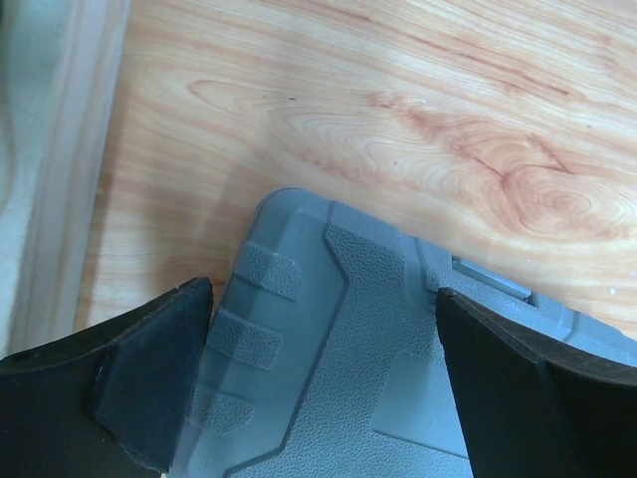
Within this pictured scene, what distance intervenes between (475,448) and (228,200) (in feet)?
0.45

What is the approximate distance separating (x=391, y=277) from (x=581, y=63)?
19.0 centimetres

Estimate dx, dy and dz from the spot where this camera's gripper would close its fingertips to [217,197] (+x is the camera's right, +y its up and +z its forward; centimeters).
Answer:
(-4.8, 3.9, 2.8)

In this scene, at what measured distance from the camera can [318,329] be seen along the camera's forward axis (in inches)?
5.49

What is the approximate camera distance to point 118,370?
8.2cm

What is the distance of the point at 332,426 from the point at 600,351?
121 mm

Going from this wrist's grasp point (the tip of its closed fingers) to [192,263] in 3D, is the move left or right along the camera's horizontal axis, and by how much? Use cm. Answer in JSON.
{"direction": "left", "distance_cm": 5.9}

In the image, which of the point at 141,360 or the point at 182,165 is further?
the point at 182,165

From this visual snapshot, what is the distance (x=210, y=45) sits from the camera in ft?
0.57

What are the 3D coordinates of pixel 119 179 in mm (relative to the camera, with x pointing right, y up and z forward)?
(-89, 27, 168)

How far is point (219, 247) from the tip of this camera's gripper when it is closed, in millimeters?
58

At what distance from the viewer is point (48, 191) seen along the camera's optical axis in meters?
0.12

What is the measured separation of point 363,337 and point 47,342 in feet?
0.38

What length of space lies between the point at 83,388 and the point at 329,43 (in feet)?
0.58

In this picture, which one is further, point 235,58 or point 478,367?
point 235,58

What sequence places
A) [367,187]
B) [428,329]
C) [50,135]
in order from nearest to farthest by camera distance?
[50,135], [428,329], [367,187]

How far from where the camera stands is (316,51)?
18.7 cm

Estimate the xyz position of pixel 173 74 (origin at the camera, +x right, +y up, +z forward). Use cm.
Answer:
(-6.7, 7.5, 17.2)

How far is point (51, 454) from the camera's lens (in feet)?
0.22

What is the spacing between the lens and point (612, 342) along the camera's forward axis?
172 mm

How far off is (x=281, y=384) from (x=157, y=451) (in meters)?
0.04

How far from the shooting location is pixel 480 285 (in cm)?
15.8

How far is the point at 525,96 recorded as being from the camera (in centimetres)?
21.6

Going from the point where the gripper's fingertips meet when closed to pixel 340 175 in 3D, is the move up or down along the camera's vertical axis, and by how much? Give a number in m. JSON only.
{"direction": "up", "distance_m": 0.051}

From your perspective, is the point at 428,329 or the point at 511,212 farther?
the point at 511,212

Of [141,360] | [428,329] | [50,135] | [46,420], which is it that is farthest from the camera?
[428,329]

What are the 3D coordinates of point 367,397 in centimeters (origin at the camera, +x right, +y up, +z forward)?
(1.6, -5.8, 14.5)
